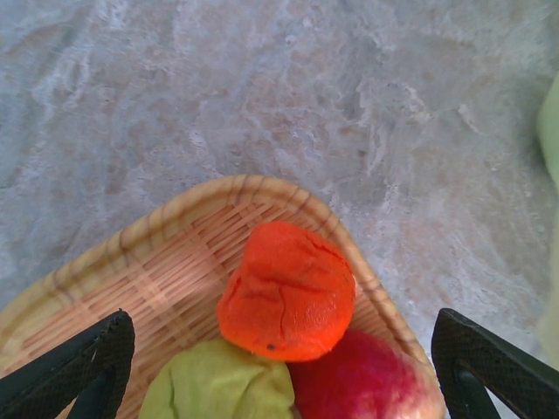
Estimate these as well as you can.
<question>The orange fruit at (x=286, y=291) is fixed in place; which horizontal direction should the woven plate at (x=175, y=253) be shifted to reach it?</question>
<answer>Right.</answer>
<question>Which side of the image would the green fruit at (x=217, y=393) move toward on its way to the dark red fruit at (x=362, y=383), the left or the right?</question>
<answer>Right.</answer>
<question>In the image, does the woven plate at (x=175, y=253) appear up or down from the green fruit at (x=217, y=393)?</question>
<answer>Up.</answer>
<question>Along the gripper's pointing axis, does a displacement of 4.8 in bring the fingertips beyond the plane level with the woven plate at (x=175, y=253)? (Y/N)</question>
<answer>Y.</answer>
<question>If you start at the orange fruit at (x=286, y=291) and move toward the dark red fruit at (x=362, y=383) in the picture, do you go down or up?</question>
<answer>Down.</answer>
